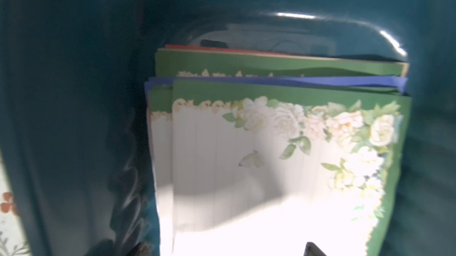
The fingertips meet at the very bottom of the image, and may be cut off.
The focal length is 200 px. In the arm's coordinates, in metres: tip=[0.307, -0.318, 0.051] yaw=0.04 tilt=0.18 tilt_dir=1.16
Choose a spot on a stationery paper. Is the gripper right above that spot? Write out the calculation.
Stationery paper: pixel (279, 146)
Spot straight below the gripper: (223, 229)
Gap right in the picture: about 0.028 m
Gap up in the picture: about 0.043 m
Picture right, in the arm's axes = (cos(yaw), sin(yaw)) = (cos(0.04), sin(0.04)) = (0.999, 0.040)
Picture up, in the arm's axes = (-sin(yaw), cos(yaw)) = (-0.040, 0.999)
Move = gap right * picture right + gap up * picture up = 0.028 * (0.999, 0.040) + 0.043 * (-0.040, 0.999) = (0.026, 0.044) m
Target = tip + move = (0.307, -0.318) + (0.026, 0.044) = (0.333, -0.274) m
Length of the move = sqrt(0.026^2 + 0.044^2) = 0.051 m
Lined up (within 0.02 m)? 0.051 >= 0.02, so no
